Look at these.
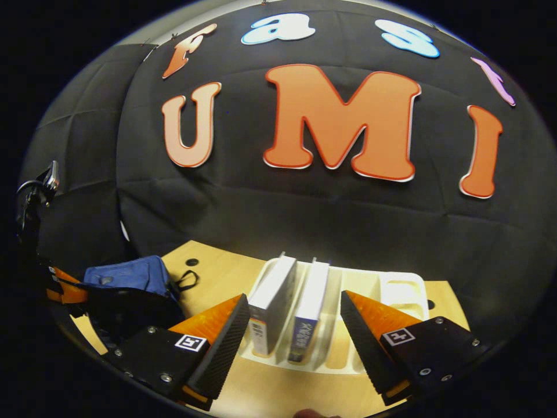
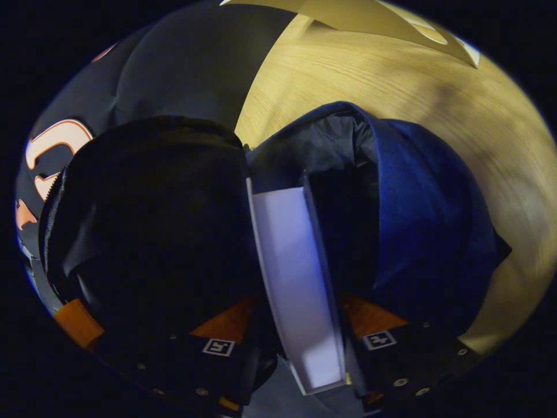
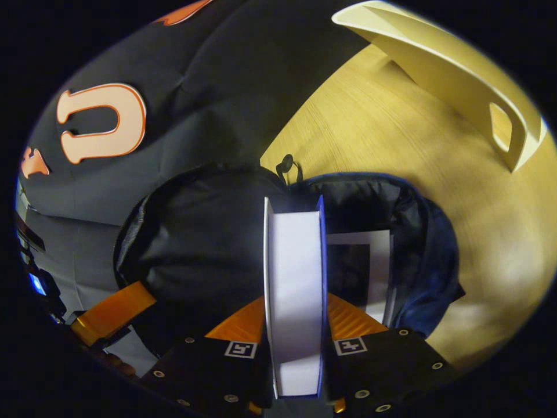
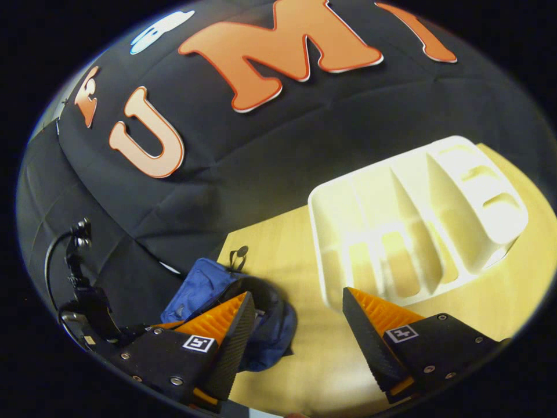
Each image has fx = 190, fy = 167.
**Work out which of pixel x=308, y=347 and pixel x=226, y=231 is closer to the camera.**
pixel x=308, y=347

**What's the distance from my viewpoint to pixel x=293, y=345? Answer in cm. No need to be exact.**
around 28 centimeters

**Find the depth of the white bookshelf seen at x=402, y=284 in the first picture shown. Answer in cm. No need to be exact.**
around 29 centimeters

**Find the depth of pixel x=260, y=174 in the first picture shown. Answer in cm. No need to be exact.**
around 46 centimeters

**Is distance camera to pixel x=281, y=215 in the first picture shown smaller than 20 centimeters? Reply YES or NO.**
NO

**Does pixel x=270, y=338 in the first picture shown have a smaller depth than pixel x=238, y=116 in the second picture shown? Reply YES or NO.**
YES

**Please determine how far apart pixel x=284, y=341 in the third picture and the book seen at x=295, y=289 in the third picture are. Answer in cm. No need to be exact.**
around 4 centimeters

